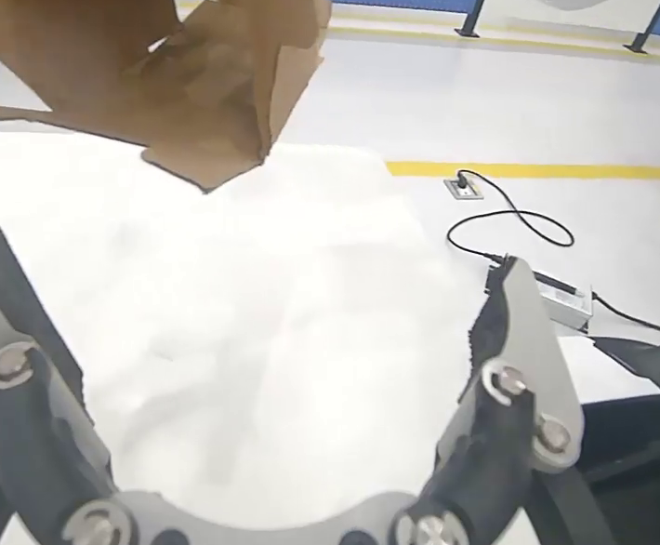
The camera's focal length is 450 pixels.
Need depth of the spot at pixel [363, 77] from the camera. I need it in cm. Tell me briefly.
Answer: Looking through the camera, the spot at pixel [363, 77] is about 235 centimeters away.
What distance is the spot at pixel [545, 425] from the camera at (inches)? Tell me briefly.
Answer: From the lens, the spot at pixel [545, 425] is about 3 inches away.
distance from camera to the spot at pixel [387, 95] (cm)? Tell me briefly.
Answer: Looking through the camera, the spot at pixel [387, 95] is about 224 centimeters away.
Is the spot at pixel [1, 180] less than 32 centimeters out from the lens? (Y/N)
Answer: N
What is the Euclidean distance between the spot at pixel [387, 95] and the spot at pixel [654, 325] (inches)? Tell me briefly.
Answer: Going straight from the spot at pixel [387, 95] to the spot at pixel [654, 325] covers 59 inches.
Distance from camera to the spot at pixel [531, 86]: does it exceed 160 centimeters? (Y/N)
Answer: Y
